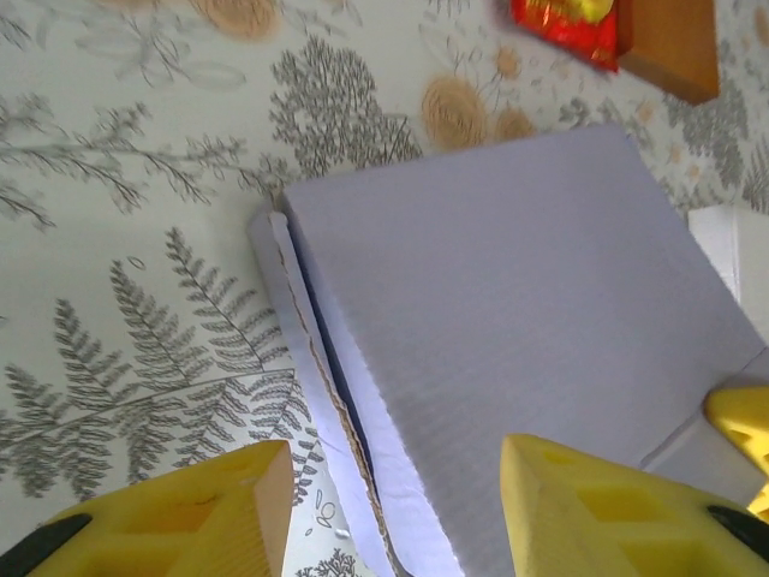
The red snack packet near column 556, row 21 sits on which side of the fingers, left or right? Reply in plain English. Compared with the jaws, the red snack packet near column 556, row 21 is off to the right.
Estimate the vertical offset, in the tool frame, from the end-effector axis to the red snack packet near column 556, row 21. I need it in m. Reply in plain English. The gripper's vertical error to the red snack packet near column 556, row 21, expressed in its own frame, is 0.093 meters up.
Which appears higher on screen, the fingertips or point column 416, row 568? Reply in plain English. The fingertips are higher in the photo.
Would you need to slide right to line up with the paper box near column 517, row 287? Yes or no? yes
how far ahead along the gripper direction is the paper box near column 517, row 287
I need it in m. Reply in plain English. Ignoring sideways offset, the paper box near column 517, row 287 is ahead of the fingertips along the gripper's pointing direction by 0.083 meters.
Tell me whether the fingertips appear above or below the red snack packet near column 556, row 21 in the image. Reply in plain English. The fingertips appear below the red snack packet near column 556, row 21 in the image.
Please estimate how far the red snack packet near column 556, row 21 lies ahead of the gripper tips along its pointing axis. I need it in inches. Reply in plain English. Projected onto the approach axis, the distance from the fingertips to the red snack packet near column 556, row 21 comes to 8.7 inches.
